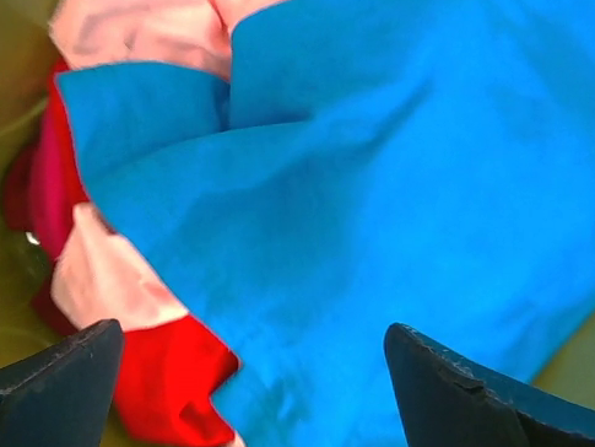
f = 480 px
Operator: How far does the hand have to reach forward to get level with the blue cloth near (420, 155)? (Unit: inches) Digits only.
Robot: 3.0
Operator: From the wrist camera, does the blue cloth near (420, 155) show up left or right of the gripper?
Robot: right
